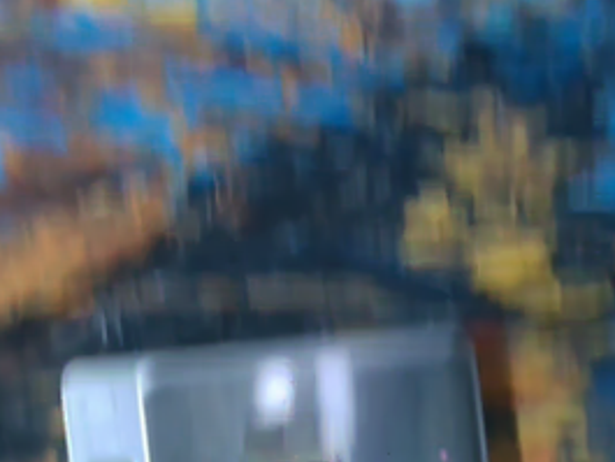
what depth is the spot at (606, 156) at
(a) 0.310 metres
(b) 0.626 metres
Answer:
(a)
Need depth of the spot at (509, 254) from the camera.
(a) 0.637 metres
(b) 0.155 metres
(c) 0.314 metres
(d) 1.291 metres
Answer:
(c)
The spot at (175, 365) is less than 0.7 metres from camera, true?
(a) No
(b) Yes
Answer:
(b)
